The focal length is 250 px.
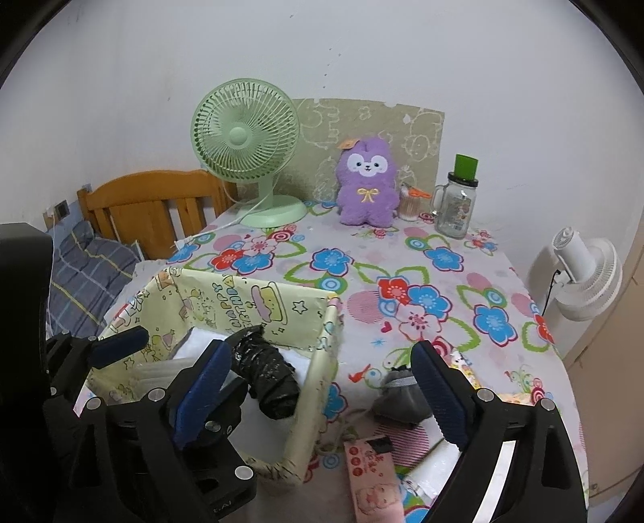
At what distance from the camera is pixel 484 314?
0.32m

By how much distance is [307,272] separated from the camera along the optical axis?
0.41 metres

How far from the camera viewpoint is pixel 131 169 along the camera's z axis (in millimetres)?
690

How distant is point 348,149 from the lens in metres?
0.53

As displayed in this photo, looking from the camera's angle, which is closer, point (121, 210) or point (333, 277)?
point (333, 277)

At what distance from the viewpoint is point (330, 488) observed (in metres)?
0.15

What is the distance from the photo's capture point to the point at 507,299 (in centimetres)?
34.1

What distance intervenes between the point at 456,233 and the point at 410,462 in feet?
1.58

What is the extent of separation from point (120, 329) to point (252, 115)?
0.39m

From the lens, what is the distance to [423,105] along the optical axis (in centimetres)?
46.8

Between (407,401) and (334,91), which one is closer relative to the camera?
(407,401)

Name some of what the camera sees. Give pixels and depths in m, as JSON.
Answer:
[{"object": "grey pouch", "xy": [397, 392], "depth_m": 0.201}, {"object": "box", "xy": [322, 362], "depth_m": 0.160}, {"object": "pink packet", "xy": [372, 479], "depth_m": 0.154}]

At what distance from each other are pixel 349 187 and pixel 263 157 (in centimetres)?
20.1

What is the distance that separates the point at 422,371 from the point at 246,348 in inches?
6.93

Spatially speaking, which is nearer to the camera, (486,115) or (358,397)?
(358,397)

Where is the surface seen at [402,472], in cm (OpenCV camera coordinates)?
(7.4, 17.7, 16.2)

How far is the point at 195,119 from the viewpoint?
36.9 centimetres

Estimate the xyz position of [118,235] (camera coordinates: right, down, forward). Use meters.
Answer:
(-0.935, -0.187, 0.860)
